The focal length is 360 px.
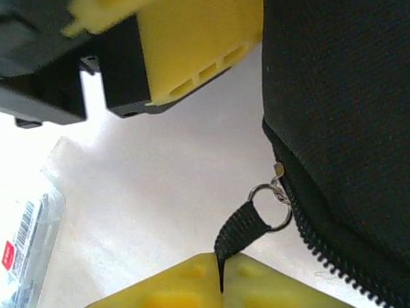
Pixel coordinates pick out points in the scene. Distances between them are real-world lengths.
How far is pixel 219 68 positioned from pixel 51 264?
0.229 m

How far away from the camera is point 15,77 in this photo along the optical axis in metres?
0.078

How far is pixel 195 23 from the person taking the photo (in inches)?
4.95

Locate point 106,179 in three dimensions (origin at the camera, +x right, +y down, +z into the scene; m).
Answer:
(-0.064, 0.017, 0.243)

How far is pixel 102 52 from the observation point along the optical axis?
12.8cm

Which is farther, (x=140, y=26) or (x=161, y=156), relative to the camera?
(x=161, y=156)

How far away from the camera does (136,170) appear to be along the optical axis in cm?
22.7

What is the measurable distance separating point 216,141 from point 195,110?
0.070 feet

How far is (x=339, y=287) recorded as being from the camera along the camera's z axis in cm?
16.4

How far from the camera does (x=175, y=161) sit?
8.24 inches

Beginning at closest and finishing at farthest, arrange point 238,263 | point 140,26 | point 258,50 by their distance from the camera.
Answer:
point 238,263 < point 140,26 < point 258,50

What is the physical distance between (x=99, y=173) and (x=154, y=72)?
0.139 m

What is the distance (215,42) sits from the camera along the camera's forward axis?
4.96 inches

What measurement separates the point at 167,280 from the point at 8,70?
0.051 m

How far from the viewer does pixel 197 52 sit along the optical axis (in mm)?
126

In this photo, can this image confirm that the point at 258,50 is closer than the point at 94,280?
Yes

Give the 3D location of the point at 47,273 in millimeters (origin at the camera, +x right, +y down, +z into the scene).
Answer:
(-124, 94, 292)
